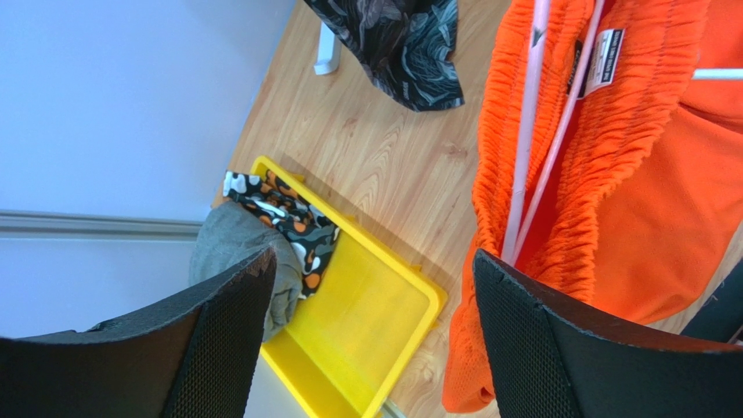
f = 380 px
**Give the straight-line distance between the yellow tray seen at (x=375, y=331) and the tool tip. (in cm)**
The yellow tray is 39.4cm away.

